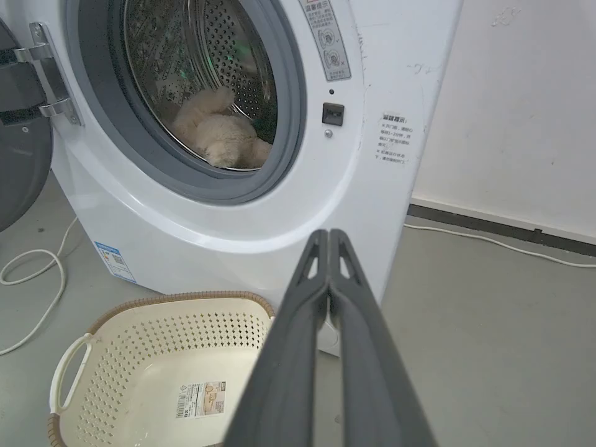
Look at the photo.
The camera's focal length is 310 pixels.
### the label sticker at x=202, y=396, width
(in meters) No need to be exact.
About 0.06 m, judging by the image.

